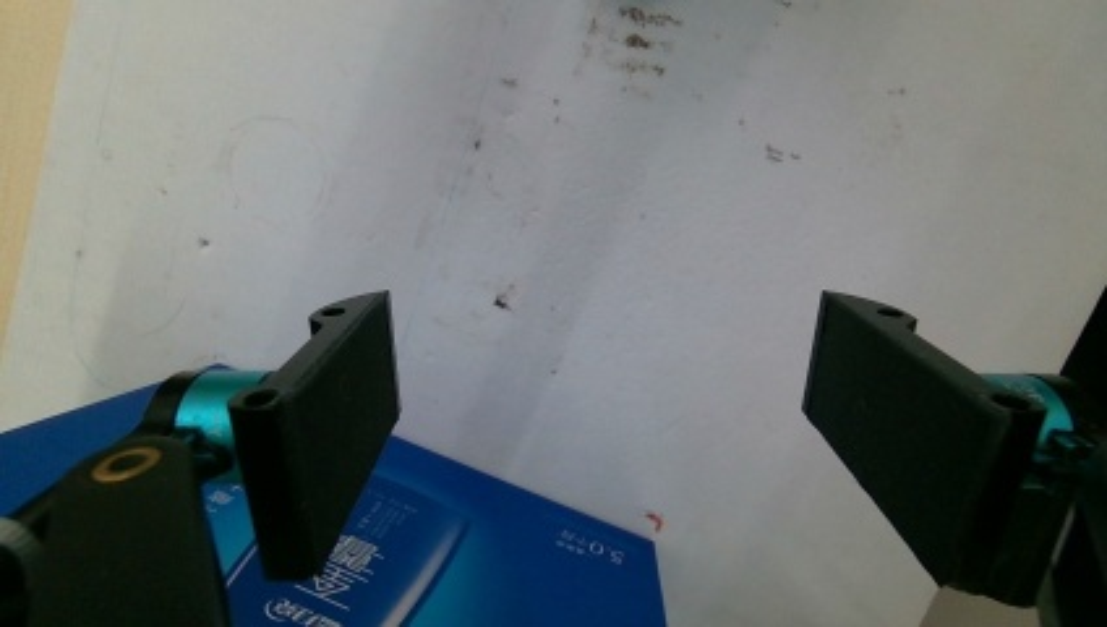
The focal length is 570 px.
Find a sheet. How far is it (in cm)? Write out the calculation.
Location: (627, 197)
Edge pixels: (14, 313), (1087, 313)
Size in the image = 1087 - 14 = 1073 px
Physical size ≈ 54.0 cm
Depth = focal length · physical size / size in the image = 570 · 54.0 / 1073 = 28.7 cm
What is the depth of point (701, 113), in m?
0.260
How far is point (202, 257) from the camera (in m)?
0.289
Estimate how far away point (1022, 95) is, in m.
0.249
